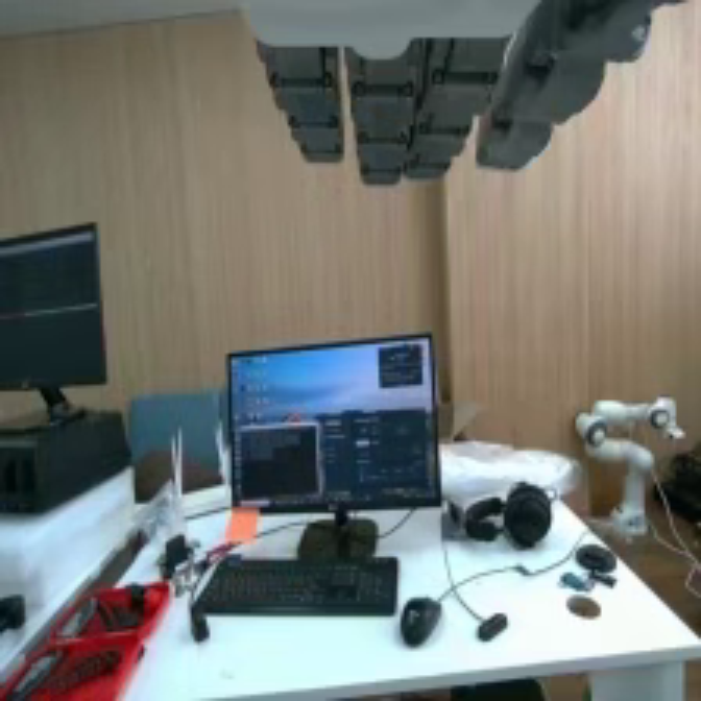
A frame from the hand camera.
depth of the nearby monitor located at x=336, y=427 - 3.6 feet
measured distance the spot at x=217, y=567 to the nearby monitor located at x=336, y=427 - 1.3 feet
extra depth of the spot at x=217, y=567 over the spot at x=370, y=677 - 1.0 feet
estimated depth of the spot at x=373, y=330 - 9.3 feet
